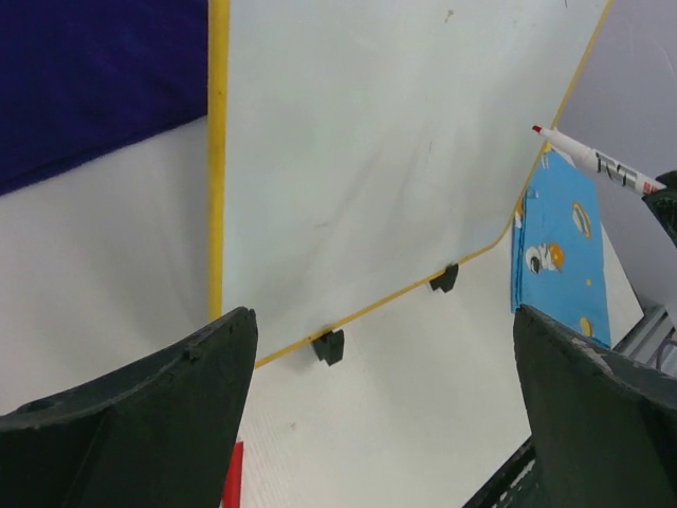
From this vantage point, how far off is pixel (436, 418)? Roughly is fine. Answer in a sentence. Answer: Measured from the camera, pixel (436, 418) is 417 millimetres away.
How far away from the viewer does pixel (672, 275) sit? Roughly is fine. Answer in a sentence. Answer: Looking through the camera, pixel (672, 275) is about 704 millimetres away.
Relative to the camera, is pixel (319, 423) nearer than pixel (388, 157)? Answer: No
